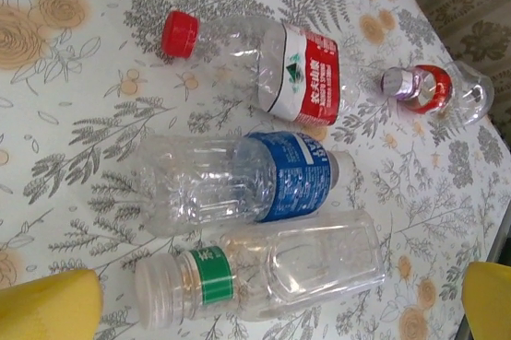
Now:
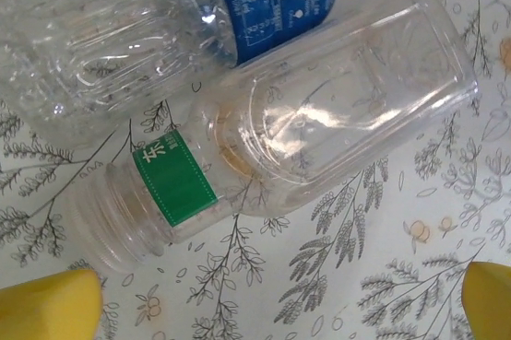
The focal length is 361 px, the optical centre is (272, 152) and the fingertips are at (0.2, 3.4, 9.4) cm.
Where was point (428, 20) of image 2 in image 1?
[365, 232]
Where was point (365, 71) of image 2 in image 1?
[320, 248]
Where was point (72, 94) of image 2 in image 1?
[188, 209]
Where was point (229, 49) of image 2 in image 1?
[264, 212]
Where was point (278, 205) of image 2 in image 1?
[254, 315]
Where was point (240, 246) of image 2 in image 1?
out of view
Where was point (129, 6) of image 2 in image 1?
[234, 177]
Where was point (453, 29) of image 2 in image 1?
[377, 241]
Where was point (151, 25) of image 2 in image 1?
[239, 189]
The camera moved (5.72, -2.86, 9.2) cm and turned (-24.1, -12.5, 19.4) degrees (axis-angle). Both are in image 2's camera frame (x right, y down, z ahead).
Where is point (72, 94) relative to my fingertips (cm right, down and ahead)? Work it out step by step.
In image 1: (188, 209)
Lens distortion: small
With the camera's turn undone = (188, 209) rotated by (24.1, 12.5, -19.4) degrees = (265, 69)
Shift in x = 265 − 72 = 193 px
Pixels from centre = 265 − 272 = -7 px
Depth = (focal length × move right − pixels from centre × move ahead) / shift = (361 × 5.72 − (-7) × 9.2) / 193 = (2064.92 − (-64.4)) / 193 = 2129.32 / 193 = 11.0 cm
Right of the camera = (x − centre x) × depth / focal length = (72 − 272) × 11.0 / 361 = -6.1 cm
Down from the camera = (y − centre y) × depth / focal length = (94 − 152) × 11.0 / 361 = -1.8 cm
From the fingertips = (right, down, depth) − fingertips = (-6.1, -1.8, 11.0) − (0.2, 3.4, 9.4) = (-6.3, -5.2, 1.6) cm
Would the fingertips close on that exact spot? no
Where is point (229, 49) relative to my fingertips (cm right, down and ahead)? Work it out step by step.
In image 1: (264, 212)
Lens distortion: small
With the camera's turn undone = (264, 212) rotated by (24.1, 12.5, -19.4) degrees = (339, 45)
Shift in x = 339 − 229 = 110 px
Pixels from centre = 339 − 272 = 67 px
Depth = (focal length × move right − pixels from centre × move ahead) / shift = (361 × 5.72 − 67 × 9.2) / 110 = (2064.92 − 616.4) / 110 = 1448.52 / 110 = 13.2 cm
Right of the camera = (x − centre x) × depth / focal length = (229 − 272) × 13.2 / 361 = -1.6 cm
Down from the camera = (y − centre y) × depth / focal length = (49 − 152) × 13.2 / 361 = -3.8 cm
From the fingertips = (right, down, depth) − fingertips = (-1.6, -3.8, 13.2) − (0.2, 3.4, 9.4) = (-1.8, -7.2, 3.8) cm
Would the fingertips close on that exact spot? no
